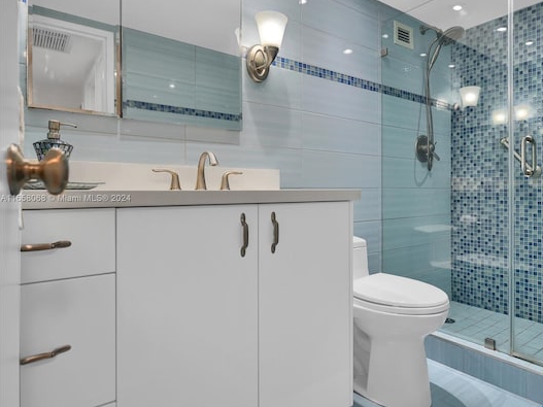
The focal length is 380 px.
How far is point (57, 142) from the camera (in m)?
1.24
